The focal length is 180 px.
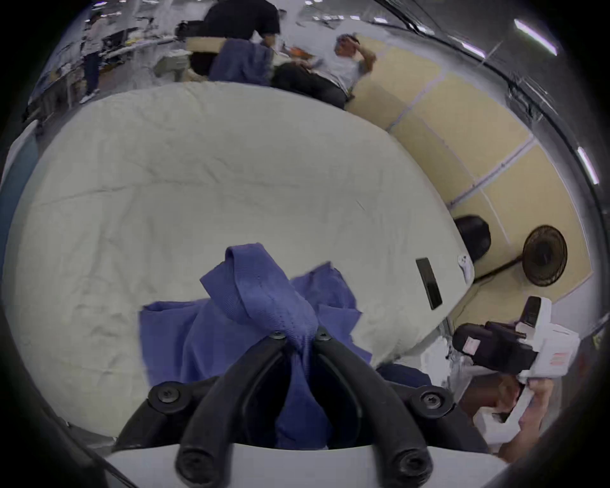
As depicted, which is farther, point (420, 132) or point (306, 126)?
point (420, 132)

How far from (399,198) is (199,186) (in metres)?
0.651

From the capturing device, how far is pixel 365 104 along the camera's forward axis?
1630mm

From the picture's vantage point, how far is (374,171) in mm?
628

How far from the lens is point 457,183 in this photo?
3.294 feet

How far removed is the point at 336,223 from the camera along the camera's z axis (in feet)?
1.355

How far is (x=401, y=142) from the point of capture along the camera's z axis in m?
1.362

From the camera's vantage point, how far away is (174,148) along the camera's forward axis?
31.8 cm

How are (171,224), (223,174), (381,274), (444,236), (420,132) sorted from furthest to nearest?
(420,132), (444,236), (381,274), (223,174), (171,224)

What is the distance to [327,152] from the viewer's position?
0.549 meters

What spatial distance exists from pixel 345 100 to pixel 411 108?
748mm

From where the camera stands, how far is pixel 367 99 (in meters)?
1.589

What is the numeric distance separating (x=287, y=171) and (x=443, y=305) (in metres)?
0.640

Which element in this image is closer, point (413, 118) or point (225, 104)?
point (225, 104)

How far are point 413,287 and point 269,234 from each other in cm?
40.5

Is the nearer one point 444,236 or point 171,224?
point 171,224

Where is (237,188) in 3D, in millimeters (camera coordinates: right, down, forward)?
(-140, -116, 344)

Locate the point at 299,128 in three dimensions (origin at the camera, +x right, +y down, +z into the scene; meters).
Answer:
(-0.022, -0.416, 0.557)

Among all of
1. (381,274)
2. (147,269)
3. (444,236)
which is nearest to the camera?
(147,269)

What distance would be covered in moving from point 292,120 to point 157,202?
0.543m

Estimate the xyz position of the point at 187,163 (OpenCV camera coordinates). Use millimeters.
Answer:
(-260, -179, 318)

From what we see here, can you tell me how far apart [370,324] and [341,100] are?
1315mm

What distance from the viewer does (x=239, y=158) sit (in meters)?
0.383
